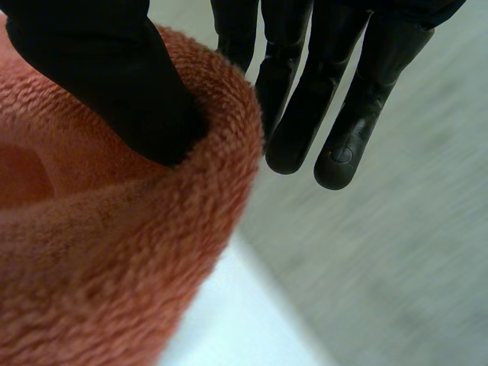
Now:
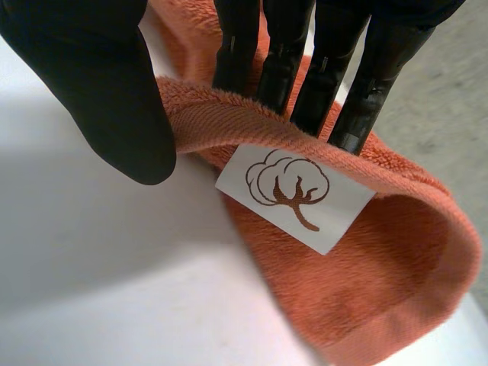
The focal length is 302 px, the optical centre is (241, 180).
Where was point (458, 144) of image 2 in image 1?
[325, 253]
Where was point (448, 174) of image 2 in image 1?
[323, 286]
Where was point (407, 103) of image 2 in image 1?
[272, 214]
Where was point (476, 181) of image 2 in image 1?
[348, 290]
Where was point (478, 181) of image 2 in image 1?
[350, 290]
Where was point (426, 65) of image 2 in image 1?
[281, 177]
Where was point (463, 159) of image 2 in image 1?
[333, 269]
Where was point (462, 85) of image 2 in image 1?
[315, 195]
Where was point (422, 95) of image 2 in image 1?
[284, 206]
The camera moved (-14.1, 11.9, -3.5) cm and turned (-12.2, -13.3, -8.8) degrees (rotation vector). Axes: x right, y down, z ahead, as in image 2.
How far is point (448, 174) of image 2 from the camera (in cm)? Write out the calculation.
Match in image 1: (323, 286)
Lens distortion: small
Without the rotation = (323, 286) rotated by (12.2, 13.3, 8.8) degrees = (384, 241)
Shift in y = 241 − 174 = 67 px
Pixels from centre = 241 − 180 = 61 px
Depth = (focal length × move down − pixels from centre × move ahead) ÷ shift = (302 × 11.9 − 61 × (-3.5)) ÷ 67 = (3593.8 − (-213.5)) ÷ 67 = 3807.3 ÷ 67 = 56.8 cm
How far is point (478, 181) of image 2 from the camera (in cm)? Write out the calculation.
Match in image 1: (350, 290)
Lens distortion: small
Without the rotation = (350, 290) rotated by (12.2, 13.3, 8.8) degrees = (413, 251)
Shift in y = 251 − 181 = 70 px
Pixels from centre = 251 − 180 = 71 px
Depth = (focal length × move down − pixels from centre × move ahead) ÷ shift = (302 × 11.9 − 71 × (-3.5)) ÷ 70 = (3593.8 − (-248.5)) ÷ 70 = 3842.3 ÷ 70 = 54.9 cm
